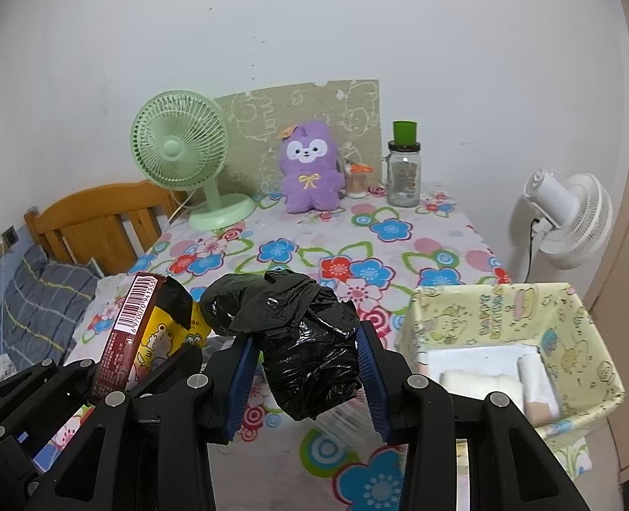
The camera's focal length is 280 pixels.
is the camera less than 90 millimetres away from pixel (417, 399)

Yes

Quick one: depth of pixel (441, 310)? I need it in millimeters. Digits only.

246

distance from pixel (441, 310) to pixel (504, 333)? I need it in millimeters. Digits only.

92

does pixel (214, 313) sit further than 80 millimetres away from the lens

Yes

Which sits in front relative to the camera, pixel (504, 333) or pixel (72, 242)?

pixel (504, 333)

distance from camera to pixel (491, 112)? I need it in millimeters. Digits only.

567

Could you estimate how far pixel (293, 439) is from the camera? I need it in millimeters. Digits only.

226

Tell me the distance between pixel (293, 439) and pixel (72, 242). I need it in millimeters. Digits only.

1186

